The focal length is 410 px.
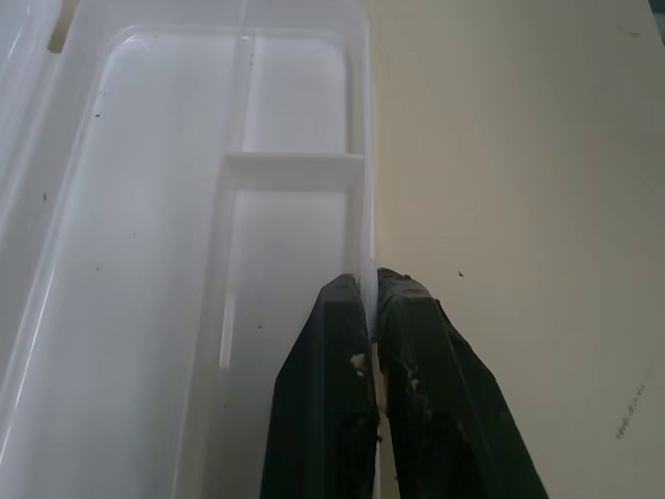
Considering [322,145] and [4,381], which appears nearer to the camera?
[4,381]

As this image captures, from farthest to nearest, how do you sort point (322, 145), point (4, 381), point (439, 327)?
1. point (322, 145)
2. point (4, 381)
3. point (439, 327)

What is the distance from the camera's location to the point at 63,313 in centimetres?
10.5

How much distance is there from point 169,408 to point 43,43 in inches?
4.60

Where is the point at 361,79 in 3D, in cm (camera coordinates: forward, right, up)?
(12.7, 0.9, 5.4)

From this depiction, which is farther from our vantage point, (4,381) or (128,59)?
(128,59)

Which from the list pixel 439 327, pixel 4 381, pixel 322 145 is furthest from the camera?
pixel 322 145

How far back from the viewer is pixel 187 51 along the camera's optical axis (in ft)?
0.447

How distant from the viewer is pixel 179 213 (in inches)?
4.59

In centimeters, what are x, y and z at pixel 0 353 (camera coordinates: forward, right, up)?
(9.9, -8.1, -2.5)

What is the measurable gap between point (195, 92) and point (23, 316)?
3.22 inches

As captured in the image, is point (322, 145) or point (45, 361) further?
point (322, 145)

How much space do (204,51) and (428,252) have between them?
0.330 feet

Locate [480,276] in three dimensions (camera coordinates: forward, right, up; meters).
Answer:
(0.112, 0.040, -0.007)

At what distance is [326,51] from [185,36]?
4.8 centimetres

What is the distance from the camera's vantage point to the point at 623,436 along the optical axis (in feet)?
0.340

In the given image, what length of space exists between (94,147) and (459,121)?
0.112m

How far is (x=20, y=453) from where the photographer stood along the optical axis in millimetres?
94

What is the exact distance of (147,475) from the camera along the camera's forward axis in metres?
0.093

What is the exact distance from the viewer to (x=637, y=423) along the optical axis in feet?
0.344

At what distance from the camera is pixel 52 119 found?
0.119 metres

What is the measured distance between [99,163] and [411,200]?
0.092 meters

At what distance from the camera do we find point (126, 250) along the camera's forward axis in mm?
112
